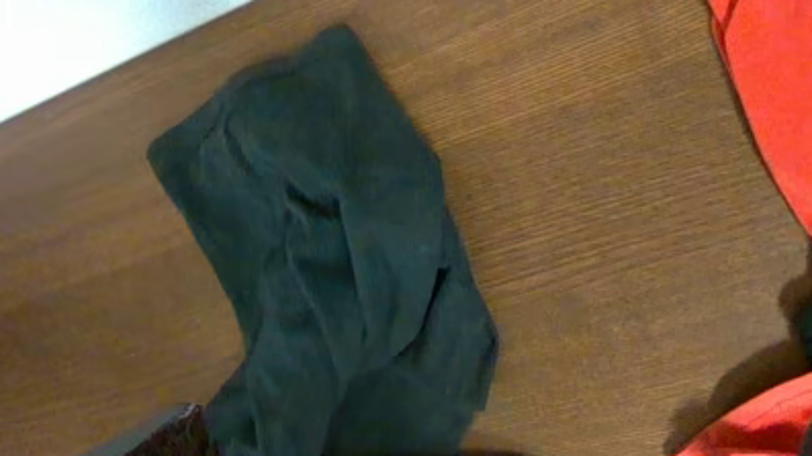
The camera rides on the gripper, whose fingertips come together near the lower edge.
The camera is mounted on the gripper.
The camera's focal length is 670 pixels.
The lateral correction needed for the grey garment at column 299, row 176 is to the left.
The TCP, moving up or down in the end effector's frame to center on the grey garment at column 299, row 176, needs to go 8.7 cm down.
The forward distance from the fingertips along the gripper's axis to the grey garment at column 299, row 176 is 30.7 cm.
